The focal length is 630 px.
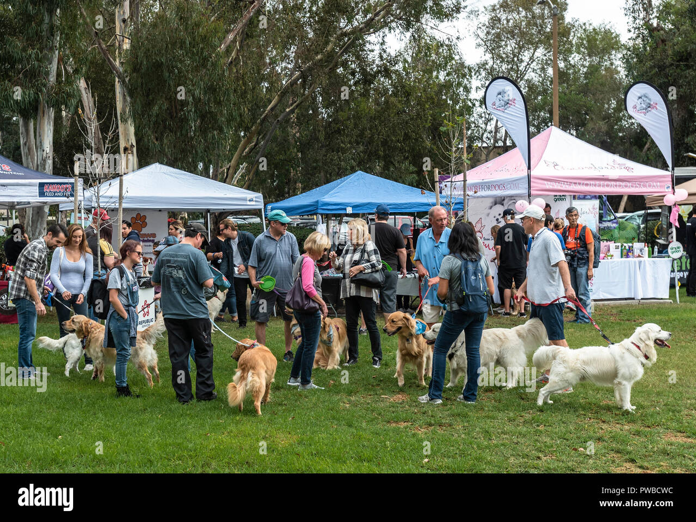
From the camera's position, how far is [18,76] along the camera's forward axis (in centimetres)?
1787

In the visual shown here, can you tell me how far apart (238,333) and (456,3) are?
19.6m

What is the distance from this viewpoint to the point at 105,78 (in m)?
24.9

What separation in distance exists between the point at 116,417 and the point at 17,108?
15725 mm

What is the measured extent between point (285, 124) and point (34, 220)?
13.9 m

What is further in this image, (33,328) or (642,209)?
(642,209)

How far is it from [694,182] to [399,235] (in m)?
12.3

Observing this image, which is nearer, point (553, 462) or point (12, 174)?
point (553, 462)

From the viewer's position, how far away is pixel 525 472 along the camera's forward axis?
4.40 m

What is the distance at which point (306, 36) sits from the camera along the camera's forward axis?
24.5 m

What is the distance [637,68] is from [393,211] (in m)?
20.6

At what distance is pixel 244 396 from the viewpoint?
5.90m

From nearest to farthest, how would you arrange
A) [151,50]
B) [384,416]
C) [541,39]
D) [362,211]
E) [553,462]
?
[553,462] < [384,416] < [362,211] < [151,50] < [541,39]

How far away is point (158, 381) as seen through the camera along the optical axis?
718 cm

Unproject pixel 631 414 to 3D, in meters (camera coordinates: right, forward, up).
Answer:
(2.62, 5.82, -1.42)

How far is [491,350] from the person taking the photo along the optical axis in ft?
21.9

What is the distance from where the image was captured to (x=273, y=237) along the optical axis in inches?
303

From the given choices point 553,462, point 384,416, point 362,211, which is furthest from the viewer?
point 362,211

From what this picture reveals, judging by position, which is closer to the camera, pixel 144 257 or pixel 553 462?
pixel 553 462

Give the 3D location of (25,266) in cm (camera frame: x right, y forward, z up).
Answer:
(-356, 694, -6)

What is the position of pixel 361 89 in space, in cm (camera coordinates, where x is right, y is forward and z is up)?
(59, 2705, 736)

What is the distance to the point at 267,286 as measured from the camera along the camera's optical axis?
748cm

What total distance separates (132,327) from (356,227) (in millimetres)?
2811
